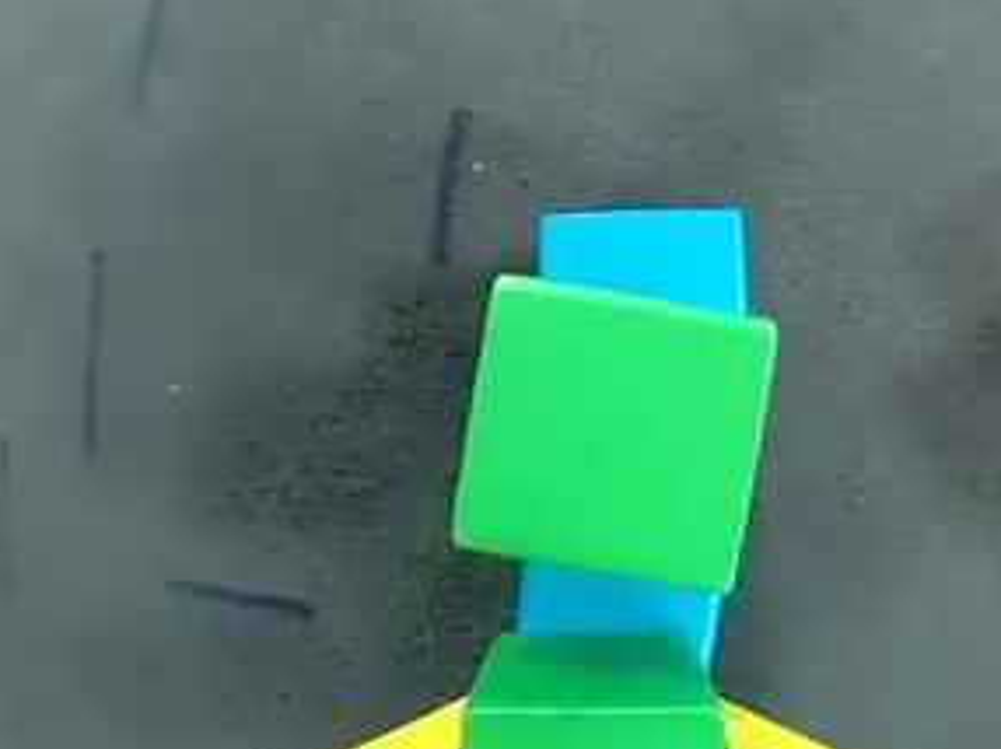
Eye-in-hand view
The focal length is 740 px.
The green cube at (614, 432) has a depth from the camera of 3.0 inches.
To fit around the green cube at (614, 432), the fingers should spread 1.2 inches.
